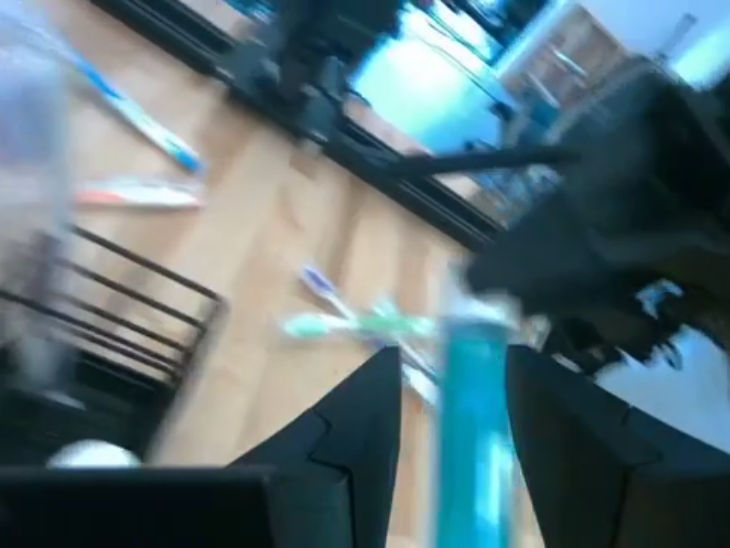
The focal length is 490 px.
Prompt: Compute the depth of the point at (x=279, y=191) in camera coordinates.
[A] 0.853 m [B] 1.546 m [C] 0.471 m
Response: [C]

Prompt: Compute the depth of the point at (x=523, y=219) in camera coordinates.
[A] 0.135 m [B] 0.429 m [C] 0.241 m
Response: [A]

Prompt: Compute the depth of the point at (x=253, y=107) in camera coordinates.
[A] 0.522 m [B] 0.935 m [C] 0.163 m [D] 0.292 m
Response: [A]

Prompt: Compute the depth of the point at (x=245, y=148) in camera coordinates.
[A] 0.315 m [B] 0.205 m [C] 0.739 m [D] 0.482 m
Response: [D]

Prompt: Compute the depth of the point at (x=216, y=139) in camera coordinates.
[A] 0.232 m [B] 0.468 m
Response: [B]

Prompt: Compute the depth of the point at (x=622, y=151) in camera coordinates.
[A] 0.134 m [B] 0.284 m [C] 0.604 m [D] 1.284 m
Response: [A]

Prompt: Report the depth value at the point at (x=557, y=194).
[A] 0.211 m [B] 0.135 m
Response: [B]

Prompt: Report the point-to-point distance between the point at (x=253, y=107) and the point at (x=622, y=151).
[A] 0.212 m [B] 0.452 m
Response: [B]

